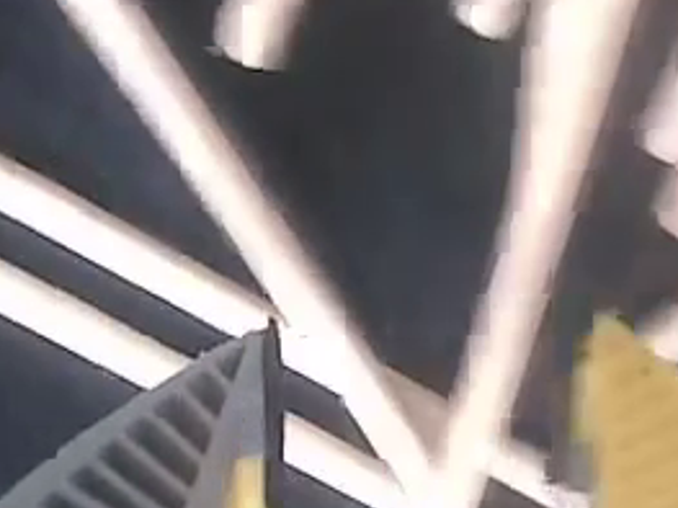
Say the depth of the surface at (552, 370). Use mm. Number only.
150
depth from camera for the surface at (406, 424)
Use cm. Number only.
15.2
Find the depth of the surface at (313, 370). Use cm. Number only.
15.5
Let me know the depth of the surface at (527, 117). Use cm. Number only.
14.0
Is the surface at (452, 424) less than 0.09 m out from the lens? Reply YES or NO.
NO
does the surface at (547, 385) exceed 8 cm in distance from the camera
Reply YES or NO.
YES
